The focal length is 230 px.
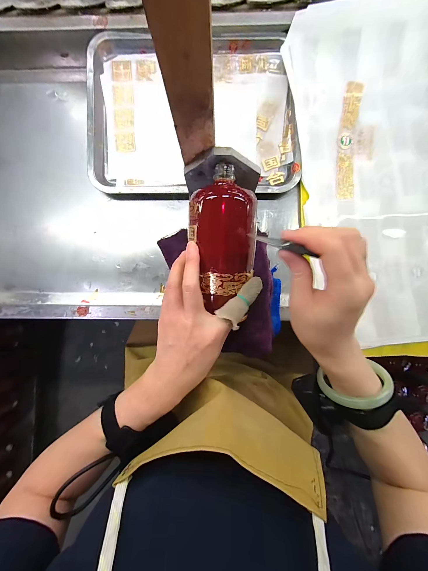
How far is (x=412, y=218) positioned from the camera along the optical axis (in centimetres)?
35.8

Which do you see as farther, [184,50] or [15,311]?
[15,311]

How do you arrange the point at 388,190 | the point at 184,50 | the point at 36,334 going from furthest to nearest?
the point at 36,334
the point at 388,190
the point at 184,50

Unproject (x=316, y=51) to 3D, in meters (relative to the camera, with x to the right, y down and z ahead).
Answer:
(0.162, -0.370, 0.361)

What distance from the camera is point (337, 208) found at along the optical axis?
14.66 inches

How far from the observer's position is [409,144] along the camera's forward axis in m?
0.367

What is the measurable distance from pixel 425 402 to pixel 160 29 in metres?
1.198

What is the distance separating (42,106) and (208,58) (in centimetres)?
41.8

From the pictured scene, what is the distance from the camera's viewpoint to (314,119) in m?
0.360

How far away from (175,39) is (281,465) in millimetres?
330

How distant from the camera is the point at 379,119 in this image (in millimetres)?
370

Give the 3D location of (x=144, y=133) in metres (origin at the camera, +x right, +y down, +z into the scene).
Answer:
(-0.118, -0.256, 0.384)

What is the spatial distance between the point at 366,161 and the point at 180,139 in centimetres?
31.1

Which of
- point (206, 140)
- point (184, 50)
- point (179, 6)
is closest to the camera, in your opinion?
point (179, 6)

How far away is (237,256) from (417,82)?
42.3cm

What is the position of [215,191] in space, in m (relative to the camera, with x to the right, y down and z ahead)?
(0.002, -0.108, 0.262)

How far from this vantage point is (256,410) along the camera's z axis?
0.250m

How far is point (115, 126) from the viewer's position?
0.384 m

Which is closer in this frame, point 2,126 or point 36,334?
point 2,126

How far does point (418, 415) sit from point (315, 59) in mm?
1146

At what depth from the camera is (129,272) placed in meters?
0.382

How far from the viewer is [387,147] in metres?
0.369

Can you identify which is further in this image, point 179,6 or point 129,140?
point 129,140
